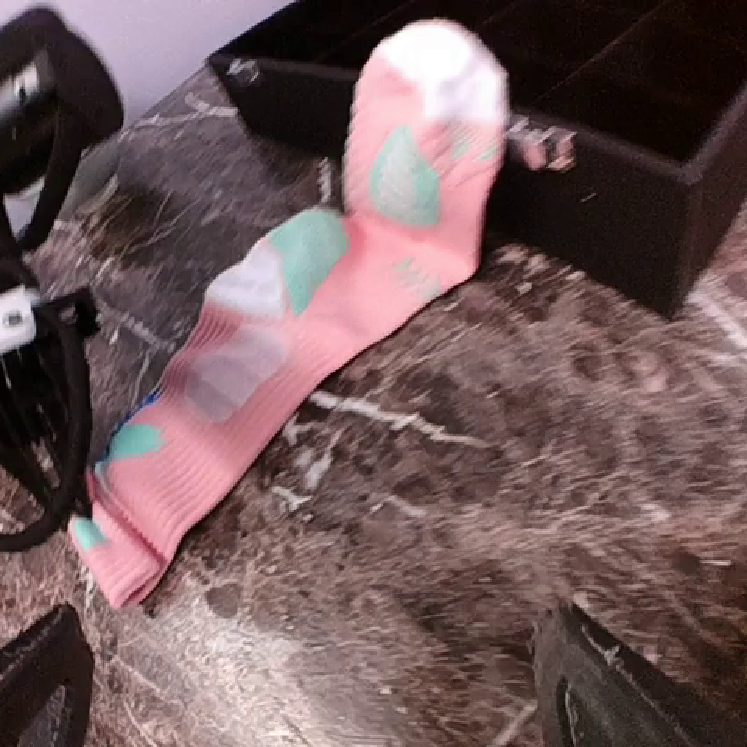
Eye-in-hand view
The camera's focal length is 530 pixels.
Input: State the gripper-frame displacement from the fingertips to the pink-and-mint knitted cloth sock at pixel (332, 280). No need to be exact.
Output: Shift 0.01 m right, 0.02 m up and 0.18 m forward.
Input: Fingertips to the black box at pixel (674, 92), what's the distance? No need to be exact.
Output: 0.29 m in a straight line.
